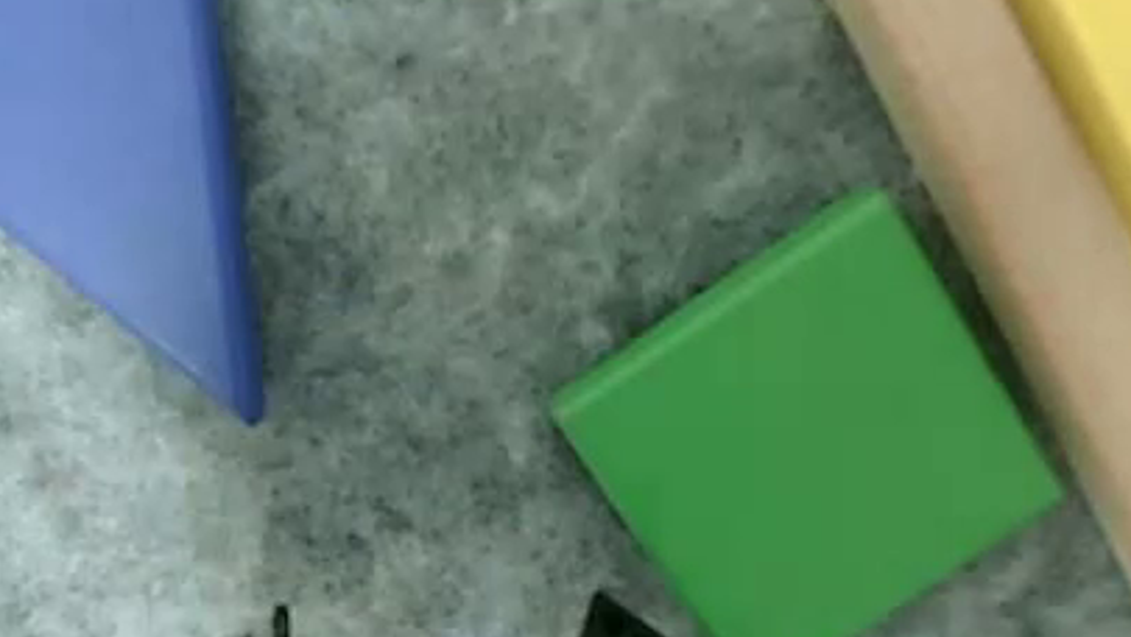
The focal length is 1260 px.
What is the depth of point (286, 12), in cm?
11.8
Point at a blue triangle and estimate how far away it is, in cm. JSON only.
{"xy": [79, 79], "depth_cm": 11.1}
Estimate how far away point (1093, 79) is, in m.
0.11
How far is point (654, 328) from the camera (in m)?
0.12
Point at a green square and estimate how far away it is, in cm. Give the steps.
Location: (802, 440)
Edge pixels: (645, 555), (974, 334)
Size in pixels = sqrt((974 - 645)**2 + (555 - 334)**2) = 396 px
Real size ~ 3.6 cm
Distance = focal length * real size / size in pixels = 1260 * 3.6 / 396 = 11.5 cm
